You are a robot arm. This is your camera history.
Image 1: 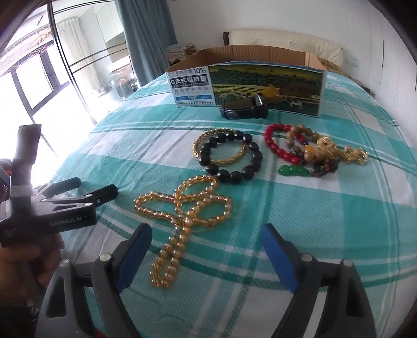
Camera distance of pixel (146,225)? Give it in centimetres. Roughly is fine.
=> Approx. 11 cm.
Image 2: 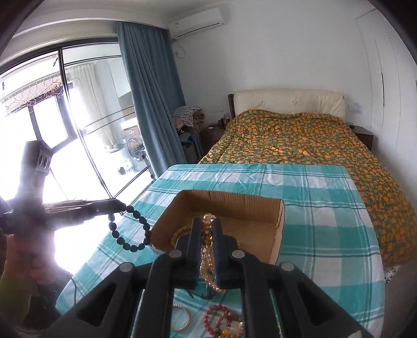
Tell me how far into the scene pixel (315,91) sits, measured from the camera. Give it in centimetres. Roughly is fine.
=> Approx. 154 cm.
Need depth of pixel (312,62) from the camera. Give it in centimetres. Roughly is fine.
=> Approx. 138 cm.
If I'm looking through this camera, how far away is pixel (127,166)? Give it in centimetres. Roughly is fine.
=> Approx. 283 cm.
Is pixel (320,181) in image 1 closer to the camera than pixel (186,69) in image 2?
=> Yes.
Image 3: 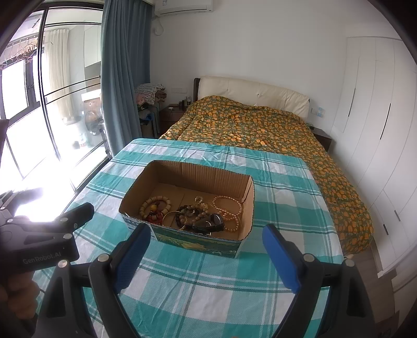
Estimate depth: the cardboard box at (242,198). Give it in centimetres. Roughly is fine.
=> Approx. 47 cm.
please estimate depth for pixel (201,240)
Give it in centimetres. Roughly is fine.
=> Approx. 30 cm.
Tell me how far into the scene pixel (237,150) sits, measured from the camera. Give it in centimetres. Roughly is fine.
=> Approx. 71 cm.
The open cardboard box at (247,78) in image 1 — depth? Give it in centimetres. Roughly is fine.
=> Approx. 21 cm.
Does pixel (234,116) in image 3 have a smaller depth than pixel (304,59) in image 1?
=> No.
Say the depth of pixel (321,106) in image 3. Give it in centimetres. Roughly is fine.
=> Approx. 190 cm.
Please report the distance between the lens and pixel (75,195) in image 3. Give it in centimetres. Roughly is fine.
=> Approx. 139 cm.
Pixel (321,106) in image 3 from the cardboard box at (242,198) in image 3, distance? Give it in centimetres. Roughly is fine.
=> Approx. 262 cm.
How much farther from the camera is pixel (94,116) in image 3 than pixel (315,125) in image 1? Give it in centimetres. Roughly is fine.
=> 159 cm.
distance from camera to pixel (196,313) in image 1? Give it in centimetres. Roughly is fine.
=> Approx. 9 cm.
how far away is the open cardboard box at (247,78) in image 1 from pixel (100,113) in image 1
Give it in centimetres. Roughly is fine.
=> Approx. 309 cm.
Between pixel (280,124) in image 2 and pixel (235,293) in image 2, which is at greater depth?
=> Pixel (280,124) in image 2.
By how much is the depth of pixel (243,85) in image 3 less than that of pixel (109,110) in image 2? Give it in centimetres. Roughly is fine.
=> 66 cm.
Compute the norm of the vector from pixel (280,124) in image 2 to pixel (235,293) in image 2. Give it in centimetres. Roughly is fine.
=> Approx. 193 cm.
